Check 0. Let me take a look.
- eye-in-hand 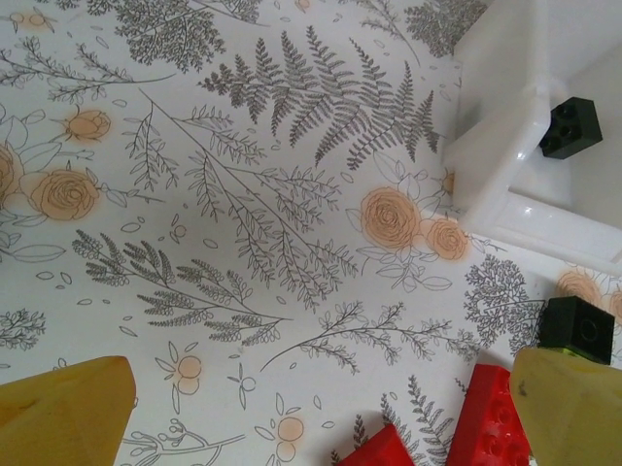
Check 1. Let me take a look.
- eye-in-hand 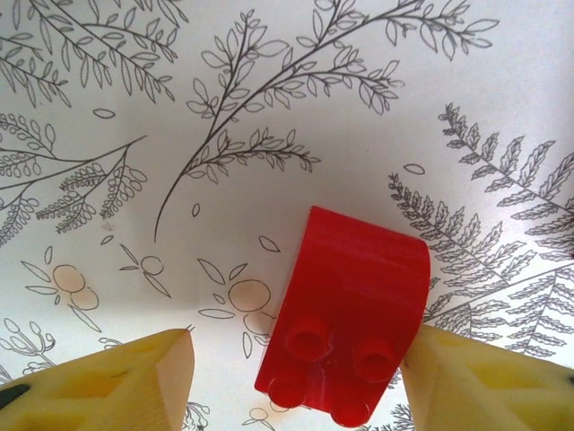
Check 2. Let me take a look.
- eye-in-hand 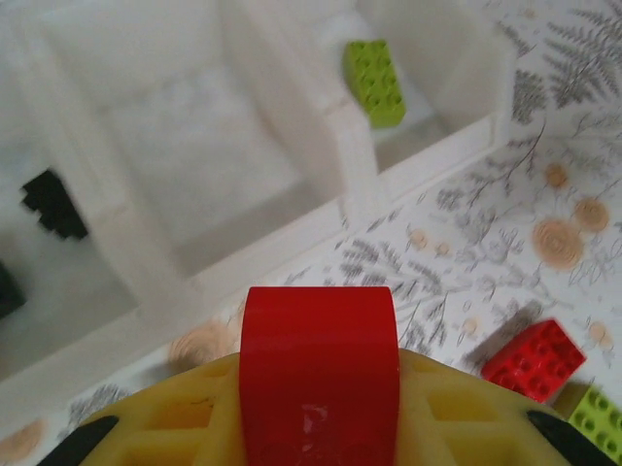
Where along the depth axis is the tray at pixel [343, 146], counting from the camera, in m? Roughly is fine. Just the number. 0.20
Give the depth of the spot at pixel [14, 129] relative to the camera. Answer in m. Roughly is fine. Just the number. 0.24
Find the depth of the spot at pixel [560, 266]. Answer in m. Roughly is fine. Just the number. 0.27
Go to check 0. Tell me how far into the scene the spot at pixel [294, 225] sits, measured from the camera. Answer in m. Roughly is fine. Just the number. 0.21
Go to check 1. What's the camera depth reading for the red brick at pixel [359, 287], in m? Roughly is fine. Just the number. 0.08
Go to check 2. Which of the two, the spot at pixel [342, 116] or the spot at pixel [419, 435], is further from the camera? spot at pixel [342, 116]
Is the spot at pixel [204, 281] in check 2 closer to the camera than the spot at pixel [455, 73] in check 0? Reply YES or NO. YES.
